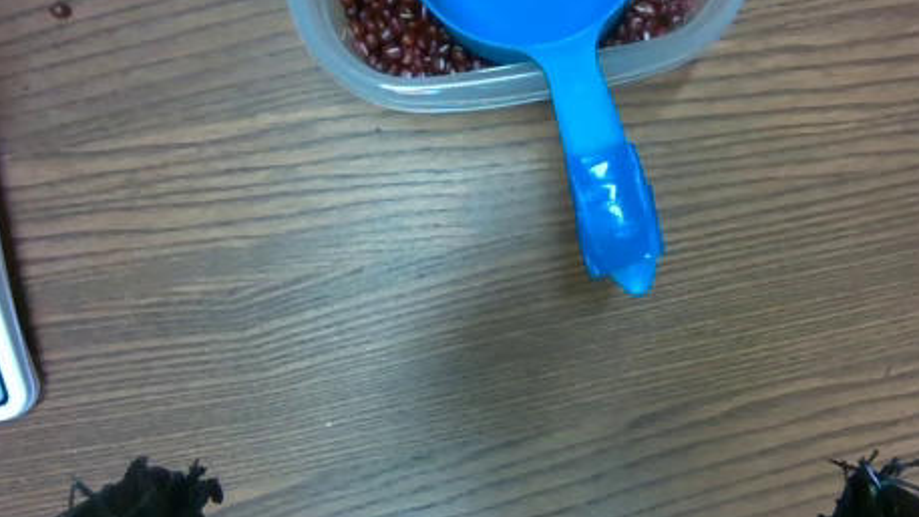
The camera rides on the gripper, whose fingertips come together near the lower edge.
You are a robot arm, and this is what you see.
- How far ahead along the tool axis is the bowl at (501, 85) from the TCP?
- 15.6 cm
